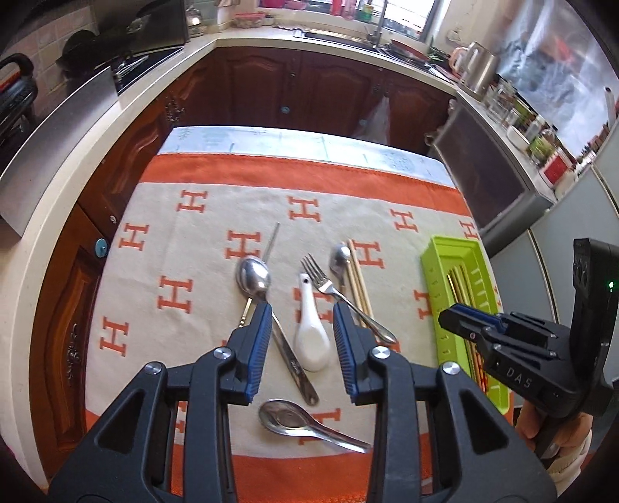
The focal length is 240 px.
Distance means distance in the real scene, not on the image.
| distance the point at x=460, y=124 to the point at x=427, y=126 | 19.9 centimetres. |
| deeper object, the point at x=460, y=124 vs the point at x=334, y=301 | The point at x=460, y=124. |
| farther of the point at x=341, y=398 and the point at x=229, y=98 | The point at x=229, y=98. |
